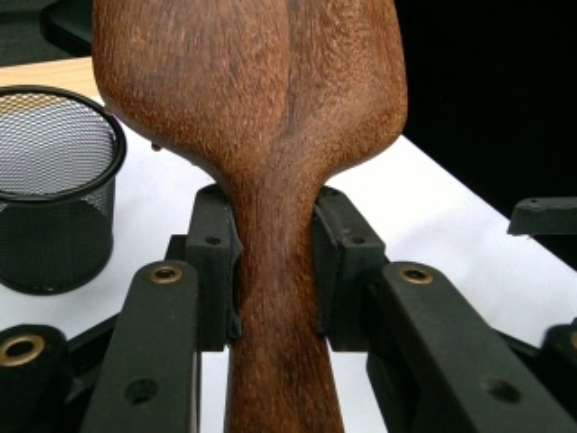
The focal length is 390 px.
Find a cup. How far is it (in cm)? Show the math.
Location: (29, 147)
Edge pixels: (4, 87), (90, 278)
Apparent span = √((90 - 4)² + (278 - 87)²) = 209 px
Physical span ≈ 12.5 cm
Depth = focal length · physical span / apparent span = 390 · 12.5 / 209 = 23.3 cm
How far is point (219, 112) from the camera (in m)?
0.080
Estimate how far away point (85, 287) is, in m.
0.264
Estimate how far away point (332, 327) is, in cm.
7.5
